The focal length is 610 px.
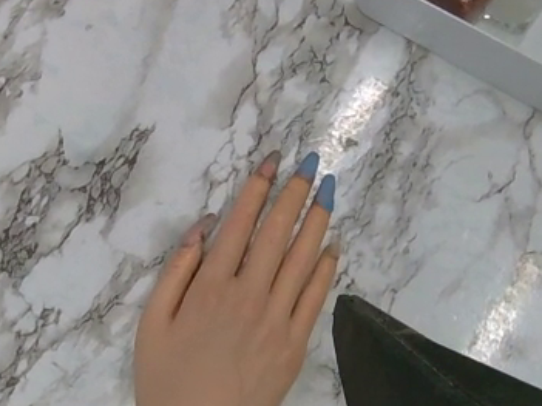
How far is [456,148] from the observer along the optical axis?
0.37 m

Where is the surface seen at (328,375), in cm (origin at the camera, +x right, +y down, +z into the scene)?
(3.0, 9.4, 32.9)

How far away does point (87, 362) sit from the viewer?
12.68 inches

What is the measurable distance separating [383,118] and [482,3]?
0.08m

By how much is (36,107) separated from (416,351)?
0.32 meters

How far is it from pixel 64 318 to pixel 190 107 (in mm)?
146

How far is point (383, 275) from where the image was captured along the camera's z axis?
13.65 inches

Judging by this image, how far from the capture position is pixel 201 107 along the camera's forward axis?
0.37 meters

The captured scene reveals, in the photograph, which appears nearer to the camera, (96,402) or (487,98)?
(96,402)

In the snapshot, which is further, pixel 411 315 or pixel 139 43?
pixel 139 43

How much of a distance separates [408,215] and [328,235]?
0.05m

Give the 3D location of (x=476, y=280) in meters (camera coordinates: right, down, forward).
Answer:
(0.112, 0.043, 0.349)

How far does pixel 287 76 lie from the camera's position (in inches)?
14.84

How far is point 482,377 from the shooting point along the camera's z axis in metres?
0.10

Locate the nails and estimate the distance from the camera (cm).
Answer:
(325, 199), 34.6 cm

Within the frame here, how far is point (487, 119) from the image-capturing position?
14.82 inches

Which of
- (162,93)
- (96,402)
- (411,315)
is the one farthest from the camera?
(162,93)

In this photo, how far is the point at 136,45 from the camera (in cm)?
37.7
